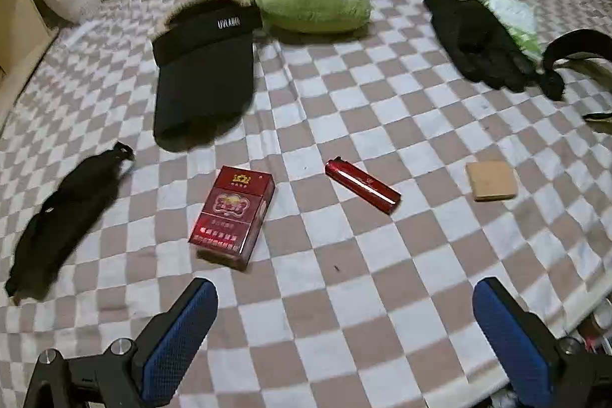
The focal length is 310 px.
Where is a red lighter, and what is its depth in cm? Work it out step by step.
Location: (363, 186)
Edge pixels: (326, 162), (397, 207)
Size in the image = √((397 - 326)² + (207 - 162)²) = 84 px
Physical size ≈ 8.3 cm
Distance = focal length · physical size / size in the image = 310 · 8.3 / 84 = 30.6 cm
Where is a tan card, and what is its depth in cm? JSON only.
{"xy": [491, 180], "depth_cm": 29.2}
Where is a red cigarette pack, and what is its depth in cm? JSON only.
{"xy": [232, 217], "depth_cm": 26.1}
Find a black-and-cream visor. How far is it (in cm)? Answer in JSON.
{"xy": [590, 71], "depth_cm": 41.0}
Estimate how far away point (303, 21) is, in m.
0.391
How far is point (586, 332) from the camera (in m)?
0.189
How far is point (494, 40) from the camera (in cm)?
38.9
